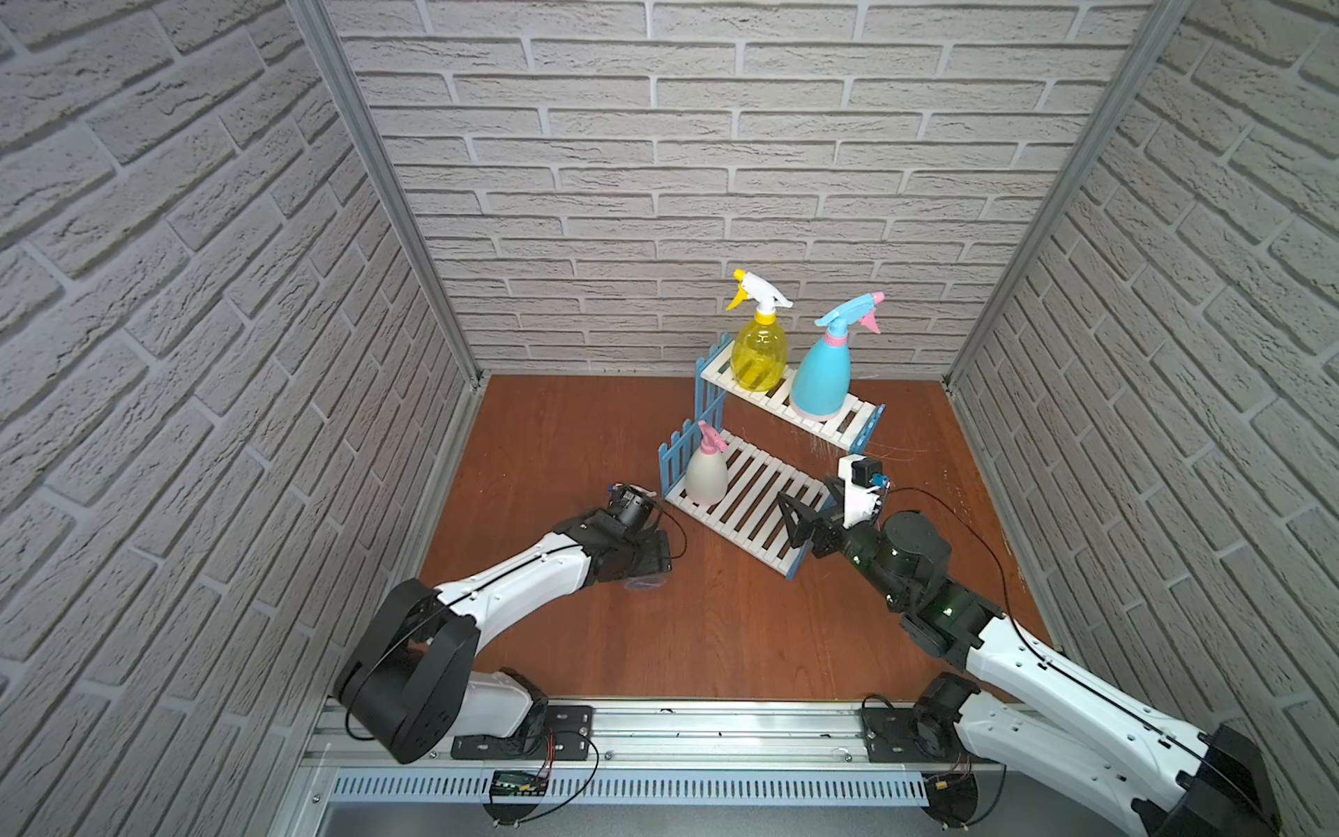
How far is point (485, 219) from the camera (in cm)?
96.3
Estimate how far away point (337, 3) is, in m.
0.713
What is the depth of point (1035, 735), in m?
0.572
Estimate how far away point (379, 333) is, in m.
0.894
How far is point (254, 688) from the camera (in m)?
0.648
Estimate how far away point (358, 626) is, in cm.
85.0
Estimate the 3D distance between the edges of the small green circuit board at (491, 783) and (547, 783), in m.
0.086
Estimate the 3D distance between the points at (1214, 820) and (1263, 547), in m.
0.368
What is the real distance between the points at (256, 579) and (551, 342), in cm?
71.2
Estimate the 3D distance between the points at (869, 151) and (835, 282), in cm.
26.7
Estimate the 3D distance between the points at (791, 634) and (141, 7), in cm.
110.0
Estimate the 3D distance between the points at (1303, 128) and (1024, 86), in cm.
34.9
